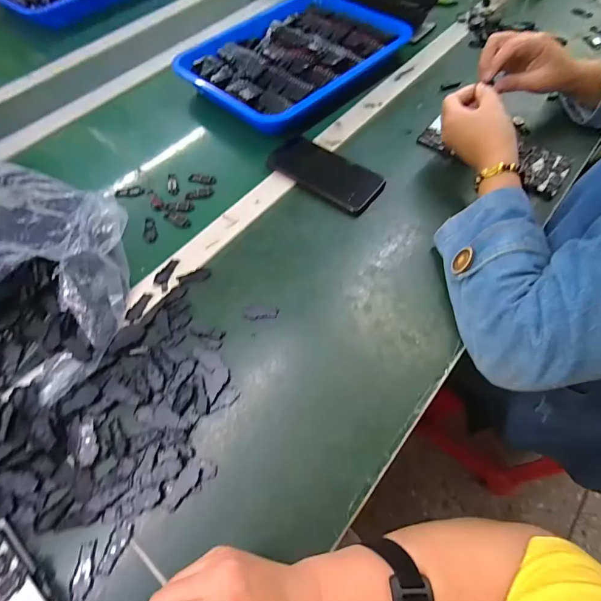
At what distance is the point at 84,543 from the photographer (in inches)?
11.67

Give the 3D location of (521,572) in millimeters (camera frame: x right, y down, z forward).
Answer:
(158, 194, 250)

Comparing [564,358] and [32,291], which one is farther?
[32,291]

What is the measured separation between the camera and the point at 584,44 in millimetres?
651

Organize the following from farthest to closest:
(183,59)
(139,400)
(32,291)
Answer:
1. (183,59)
2. (32,291)
3. (139,400)

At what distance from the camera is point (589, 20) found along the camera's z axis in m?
0.706

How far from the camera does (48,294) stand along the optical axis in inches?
15.93

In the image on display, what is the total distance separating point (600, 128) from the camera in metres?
0.531

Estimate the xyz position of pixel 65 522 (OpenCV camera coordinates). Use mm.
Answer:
(-203, 192, 305)

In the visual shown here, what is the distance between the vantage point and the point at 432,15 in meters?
0.742

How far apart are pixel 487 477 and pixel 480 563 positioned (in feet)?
2.693

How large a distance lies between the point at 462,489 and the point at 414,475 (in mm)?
132

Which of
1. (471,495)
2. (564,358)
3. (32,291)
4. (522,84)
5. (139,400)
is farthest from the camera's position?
(471,495)

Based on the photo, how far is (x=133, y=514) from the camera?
30.6 centimetres

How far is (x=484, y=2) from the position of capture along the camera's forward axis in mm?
732

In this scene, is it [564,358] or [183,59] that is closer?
[564,358]

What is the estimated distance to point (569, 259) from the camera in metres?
0.288

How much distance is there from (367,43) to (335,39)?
0.060m

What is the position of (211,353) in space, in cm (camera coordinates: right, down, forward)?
(-9.5, 5.6, 37.4)

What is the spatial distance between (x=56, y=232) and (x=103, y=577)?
34.2 cm

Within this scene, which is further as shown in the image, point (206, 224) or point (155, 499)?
point (206, 224)

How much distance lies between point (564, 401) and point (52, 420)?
611mm

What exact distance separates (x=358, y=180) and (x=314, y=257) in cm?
12.9
